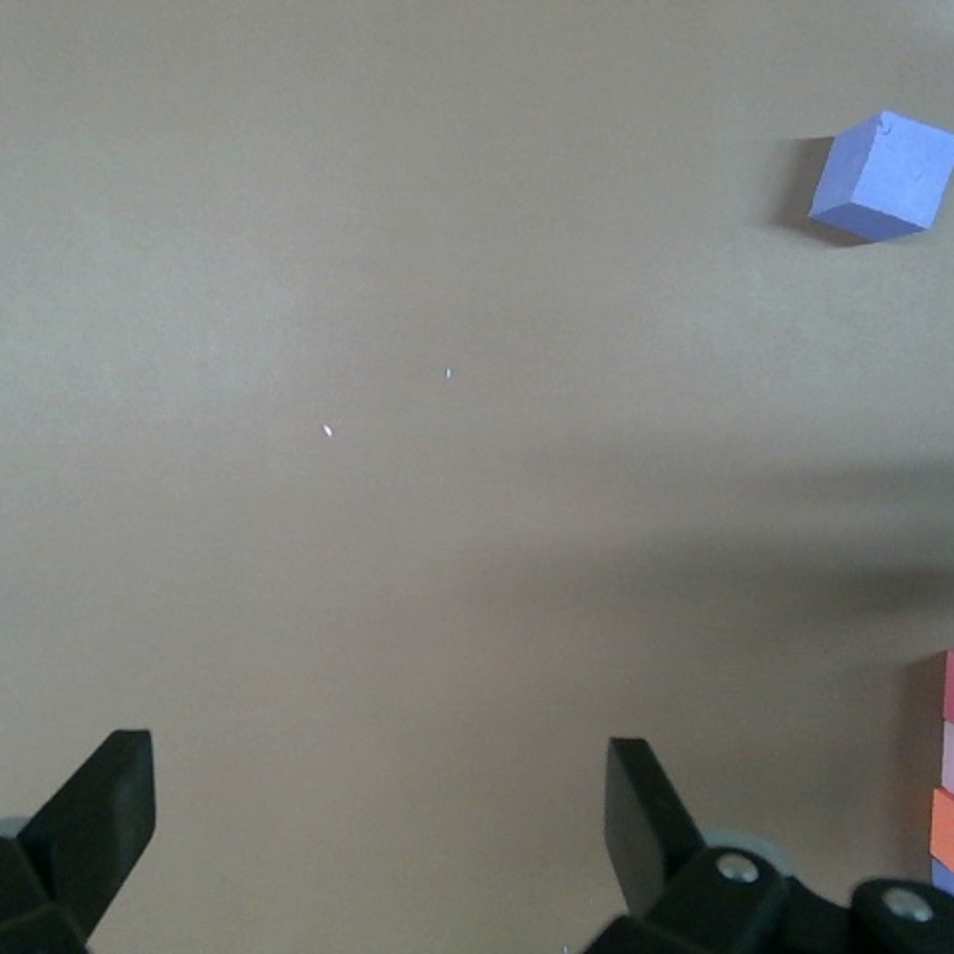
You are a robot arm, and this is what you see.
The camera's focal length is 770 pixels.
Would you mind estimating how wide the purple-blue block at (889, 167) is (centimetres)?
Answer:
8.1 centimetres
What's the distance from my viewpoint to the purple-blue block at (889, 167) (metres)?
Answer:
0.512 metres
